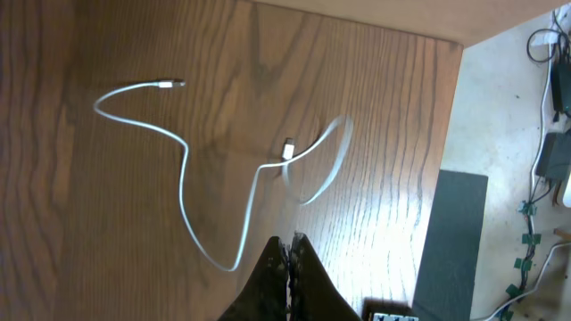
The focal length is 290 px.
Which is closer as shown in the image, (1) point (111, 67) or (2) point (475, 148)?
(1) point (111, 67)

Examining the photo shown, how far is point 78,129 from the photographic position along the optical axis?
33.9 centimetres

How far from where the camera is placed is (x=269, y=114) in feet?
1.159

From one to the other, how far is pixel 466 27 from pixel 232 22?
27.2cm

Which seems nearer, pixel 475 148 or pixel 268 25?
pixel 268 25

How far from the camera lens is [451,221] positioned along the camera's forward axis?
116.8 centimetres

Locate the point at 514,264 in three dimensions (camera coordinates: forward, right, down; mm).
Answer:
(1209, 977, 445)

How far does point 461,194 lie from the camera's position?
116.7 cm

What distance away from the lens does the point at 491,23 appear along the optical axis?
0.313 m

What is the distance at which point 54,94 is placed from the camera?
0.335 metres

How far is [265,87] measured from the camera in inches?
13.81

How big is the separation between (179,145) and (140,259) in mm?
150

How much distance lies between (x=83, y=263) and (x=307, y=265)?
0.387 meters

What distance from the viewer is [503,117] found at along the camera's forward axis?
1171 millimetres

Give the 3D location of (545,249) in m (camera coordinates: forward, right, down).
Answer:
(1.215, 1.113, 0.382)

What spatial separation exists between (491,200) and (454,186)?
0.594 ft
